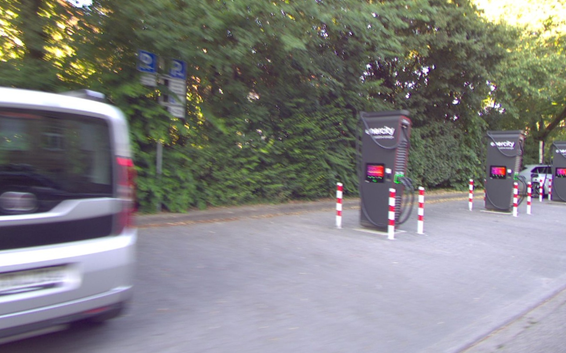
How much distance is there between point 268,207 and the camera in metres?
10.5

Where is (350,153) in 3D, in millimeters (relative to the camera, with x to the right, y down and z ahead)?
(2047, -698, 13738)

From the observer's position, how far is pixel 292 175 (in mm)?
12428

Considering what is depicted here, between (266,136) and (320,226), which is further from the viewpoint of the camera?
(266,136)

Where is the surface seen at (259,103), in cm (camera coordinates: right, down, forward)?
(-62, -183, 1138)

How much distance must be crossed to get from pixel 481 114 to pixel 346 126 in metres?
10.0

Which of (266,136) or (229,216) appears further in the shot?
(266,136)

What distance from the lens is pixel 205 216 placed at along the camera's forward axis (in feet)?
30.0

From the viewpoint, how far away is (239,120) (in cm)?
1056

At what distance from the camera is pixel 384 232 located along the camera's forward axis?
8.70 m

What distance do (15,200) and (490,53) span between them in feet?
61.7

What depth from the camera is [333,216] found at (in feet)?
33.9

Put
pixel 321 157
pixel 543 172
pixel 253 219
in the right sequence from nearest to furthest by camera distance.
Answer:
pixel 253 219 < pixel 321 157 < pixel 543 172

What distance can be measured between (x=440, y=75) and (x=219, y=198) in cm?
1090

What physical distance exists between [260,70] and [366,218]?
508 centimetres

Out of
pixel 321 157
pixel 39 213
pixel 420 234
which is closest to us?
pixel 39 213

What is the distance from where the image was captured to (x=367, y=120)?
9107mm

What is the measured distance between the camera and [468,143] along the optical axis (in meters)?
20.3

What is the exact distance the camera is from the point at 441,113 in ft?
62.3

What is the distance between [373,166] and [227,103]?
360cm

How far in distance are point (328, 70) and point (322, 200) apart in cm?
359

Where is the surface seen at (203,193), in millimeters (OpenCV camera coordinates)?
(-1910, 399, 10293)

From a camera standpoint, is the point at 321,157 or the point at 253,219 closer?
the point at 253,219
